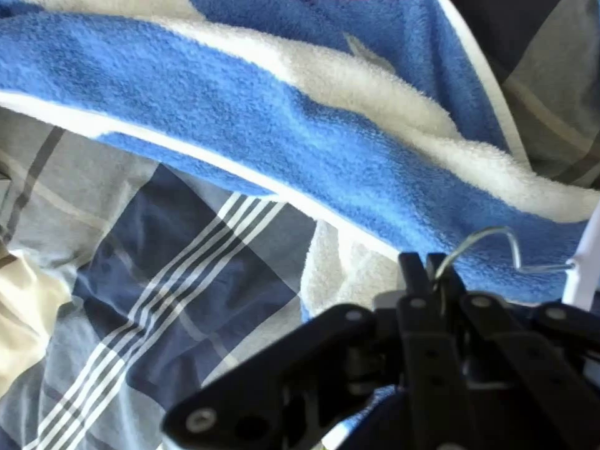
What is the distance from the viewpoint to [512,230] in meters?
0.236

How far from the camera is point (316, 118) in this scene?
0.865 ft

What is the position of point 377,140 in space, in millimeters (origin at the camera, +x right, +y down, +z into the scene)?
(44, -47, 254)

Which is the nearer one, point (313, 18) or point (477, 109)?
point (477, 109)

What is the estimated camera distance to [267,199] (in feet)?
1.098

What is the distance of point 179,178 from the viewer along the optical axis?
36.9cm

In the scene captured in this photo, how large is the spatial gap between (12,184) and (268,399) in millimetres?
389

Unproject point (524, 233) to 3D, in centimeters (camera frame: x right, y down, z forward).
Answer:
(12.2, 0.5, 24.0)

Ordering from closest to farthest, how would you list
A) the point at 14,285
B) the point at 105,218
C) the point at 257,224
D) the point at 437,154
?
the point at 437,154 → the point at 257,224 → the point at 105,218 → the point at 14,285

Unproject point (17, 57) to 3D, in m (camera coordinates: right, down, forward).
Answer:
(-0.174, -0.104, 0.303)

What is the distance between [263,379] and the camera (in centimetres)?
9.6

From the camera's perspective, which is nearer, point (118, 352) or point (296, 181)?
point (296, 181)

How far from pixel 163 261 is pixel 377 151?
0.674 feet

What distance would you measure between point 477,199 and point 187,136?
178mm

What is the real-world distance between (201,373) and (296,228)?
0.471 ft

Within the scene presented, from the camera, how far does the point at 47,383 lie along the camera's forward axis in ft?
1.405

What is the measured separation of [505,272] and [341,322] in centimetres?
16.2

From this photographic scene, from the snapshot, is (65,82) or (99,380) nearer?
(65,82)

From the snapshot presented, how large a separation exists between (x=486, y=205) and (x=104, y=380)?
342 mm

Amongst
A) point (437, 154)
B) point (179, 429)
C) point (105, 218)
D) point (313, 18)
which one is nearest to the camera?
point (179, 429)

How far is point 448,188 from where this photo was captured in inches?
9.75

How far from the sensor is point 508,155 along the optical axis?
9.99 inches

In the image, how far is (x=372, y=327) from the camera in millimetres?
117
